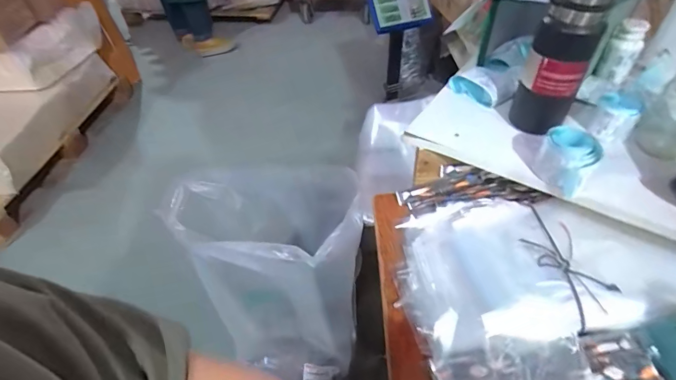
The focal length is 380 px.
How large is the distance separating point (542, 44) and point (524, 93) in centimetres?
7.9

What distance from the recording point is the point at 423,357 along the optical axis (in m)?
0.49

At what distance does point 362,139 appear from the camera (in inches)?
44.94

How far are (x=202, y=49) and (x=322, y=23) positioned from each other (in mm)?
723

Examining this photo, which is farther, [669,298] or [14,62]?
[14,62]

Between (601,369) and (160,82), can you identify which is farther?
(160,82)

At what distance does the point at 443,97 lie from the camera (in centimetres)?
66.9

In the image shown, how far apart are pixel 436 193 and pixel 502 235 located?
0.14m

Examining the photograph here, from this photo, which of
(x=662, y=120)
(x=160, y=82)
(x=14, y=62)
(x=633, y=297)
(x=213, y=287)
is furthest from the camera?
(x=160, y=82)

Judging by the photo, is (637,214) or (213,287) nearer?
(637,214)

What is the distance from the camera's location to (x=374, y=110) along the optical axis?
3.936ft

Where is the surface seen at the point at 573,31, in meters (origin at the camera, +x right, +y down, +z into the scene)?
(0.308, -0.208, 0.494)

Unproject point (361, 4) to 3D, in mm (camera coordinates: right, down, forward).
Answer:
(141, -1126, 2277)

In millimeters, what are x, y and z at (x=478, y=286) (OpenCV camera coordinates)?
(192, 132, 514)

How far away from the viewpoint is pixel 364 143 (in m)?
1.12

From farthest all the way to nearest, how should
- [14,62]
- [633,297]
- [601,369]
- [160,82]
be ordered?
[160,82], [14,62], [633,297], [601,369]

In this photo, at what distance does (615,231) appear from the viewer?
0.54m

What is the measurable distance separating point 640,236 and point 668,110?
0.19 m

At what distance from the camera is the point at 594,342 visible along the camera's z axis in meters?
0.45

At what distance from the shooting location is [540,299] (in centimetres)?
48.9

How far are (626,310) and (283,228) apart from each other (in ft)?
1.74

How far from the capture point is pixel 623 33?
1.968ft

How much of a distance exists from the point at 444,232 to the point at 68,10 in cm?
167.0
